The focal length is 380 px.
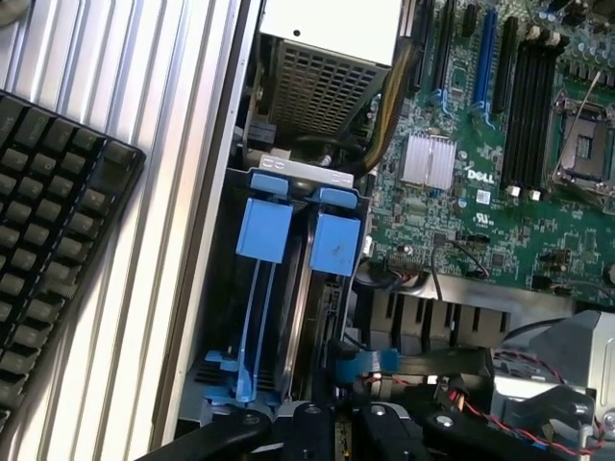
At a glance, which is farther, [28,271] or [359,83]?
[28,271]

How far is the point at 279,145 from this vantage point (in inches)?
9.24

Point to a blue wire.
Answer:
[369, 362]

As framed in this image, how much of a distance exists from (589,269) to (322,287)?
1.009 ft

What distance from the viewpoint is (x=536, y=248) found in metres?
0.341

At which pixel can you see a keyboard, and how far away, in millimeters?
(58, 241), 275 millimeters

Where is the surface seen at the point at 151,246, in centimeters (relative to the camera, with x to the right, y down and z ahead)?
(-13.0, 0.9, 31.4)

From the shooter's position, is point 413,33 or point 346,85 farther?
point 413,33

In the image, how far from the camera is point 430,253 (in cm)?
32.4

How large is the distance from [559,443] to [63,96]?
1.367 ft

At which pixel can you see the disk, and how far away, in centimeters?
(335, 246), 17.3 centimeters

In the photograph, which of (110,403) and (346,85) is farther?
(110,403)

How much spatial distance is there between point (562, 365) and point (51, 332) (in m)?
0.377

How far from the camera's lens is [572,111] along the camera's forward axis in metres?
0.349

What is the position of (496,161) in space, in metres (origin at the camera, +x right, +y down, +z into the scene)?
(0.171, -0.066, 0.338)

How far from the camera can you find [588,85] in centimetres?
35.7

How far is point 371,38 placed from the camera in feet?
0.563

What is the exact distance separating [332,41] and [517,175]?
24.5 cm

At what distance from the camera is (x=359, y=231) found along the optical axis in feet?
0.582

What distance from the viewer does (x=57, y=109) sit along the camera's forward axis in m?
0.307
